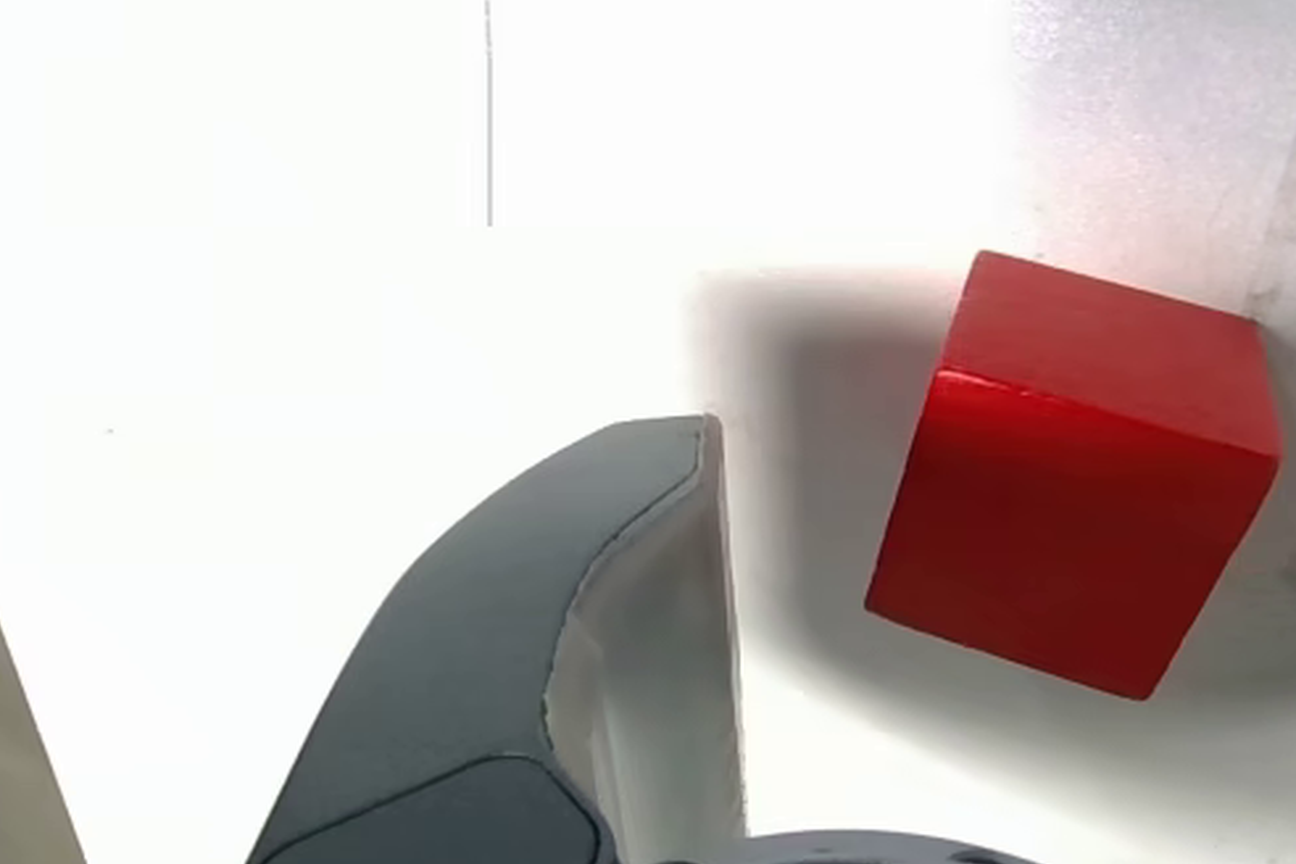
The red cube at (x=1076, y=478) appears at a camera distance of 12 centimeters.
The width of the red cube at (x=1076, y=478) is 4 centimeters.
